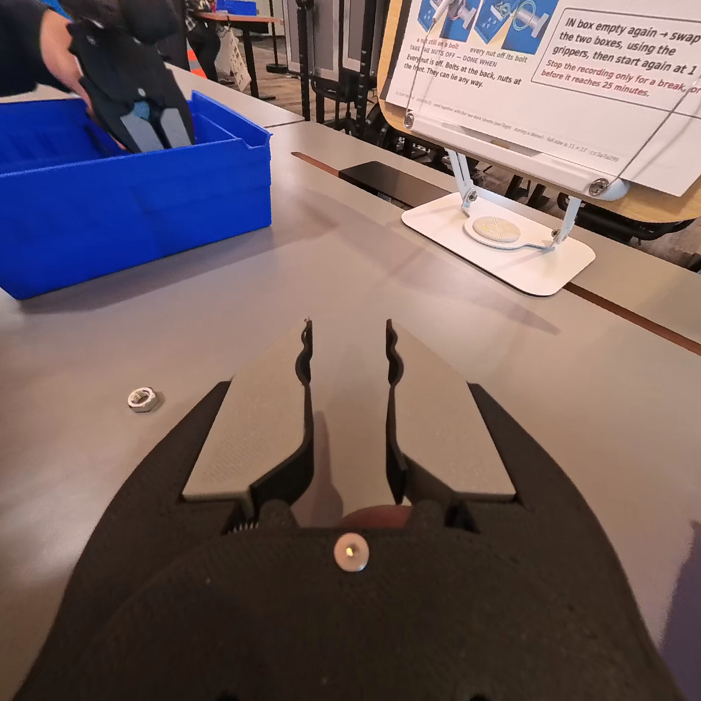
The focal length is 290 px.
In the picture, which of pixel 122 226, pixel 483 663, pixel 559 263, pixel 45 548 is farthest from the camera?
pixel 559 263

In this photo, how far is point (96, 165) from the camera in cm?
23.9

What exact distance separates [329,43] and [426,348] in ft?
3.68

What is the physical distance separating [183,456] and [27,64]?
18.72 inches

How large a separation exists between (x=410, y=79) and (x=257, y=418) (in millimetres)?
377

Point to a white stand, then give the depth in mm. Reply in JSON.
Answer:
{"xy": [531, 261], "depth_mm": 365}

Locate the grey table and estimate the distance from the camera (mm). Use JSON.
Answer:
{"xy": [417, 265], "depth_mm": 351}

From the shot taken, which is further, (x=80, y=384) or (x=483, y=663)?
(x=80, y=384)

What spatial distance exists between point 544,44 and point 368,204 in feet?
0.83

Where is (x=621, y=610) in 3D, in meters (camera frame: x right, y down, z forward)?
(0.043, 0.041, 0.047)

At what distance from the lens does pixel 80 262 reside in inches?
11.05

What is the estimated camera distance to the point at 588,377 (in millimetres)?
259

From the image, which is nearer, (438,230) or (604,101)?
(604,101)

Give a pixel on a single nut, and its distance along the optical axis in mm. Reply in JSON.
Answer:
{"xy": [143, 400], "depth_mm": 219}

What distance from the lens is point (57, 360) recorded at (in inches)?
9.30

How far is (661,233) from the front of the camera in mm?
1349

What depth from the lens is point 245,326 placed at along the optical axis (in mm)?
273

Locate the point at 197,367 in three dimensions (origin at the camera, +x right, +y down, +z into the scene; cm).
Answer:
(-12.5, 1.4, 24.0)

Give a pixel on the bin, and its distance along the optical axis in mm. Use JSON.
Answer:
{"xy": [133, 212], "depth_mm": 279}

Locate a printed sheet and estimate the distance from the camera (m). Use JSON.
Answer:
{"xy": [569, 57], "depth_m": 0.219}

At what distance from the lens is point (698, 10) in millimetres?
175

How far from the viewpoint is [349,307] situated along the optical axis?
0.30 meters
